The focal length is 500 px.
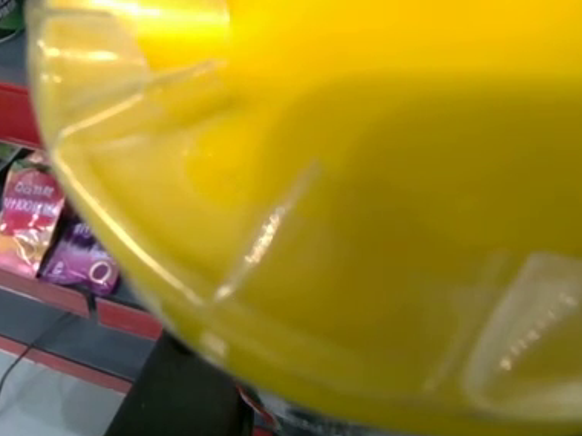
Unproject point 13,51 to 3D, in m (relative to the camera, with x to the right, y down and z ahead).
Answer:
(-0.176, -0.106, 0.326)

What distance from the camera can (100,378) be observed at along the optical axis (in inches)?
41.01

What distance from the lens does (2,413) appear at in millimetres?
1070

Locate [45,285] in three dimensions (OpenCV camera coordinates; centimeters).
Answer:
(-34.5, 9.6, 72.1)

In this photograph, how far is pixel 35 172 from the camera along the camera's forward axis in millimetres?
769

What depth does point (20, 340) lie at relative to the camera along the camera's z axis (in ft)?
3.535

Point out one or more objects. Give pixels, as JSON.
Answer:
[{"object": "translucent yellow plastic lid", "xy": [432, 178]}]

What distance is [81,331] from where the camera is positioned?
107.4 cm

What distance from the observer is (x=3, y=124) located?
32.4cm

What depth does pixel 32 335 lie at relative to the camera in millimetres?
1078

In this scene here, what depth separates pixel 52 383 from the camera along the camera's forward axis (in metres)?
1.089
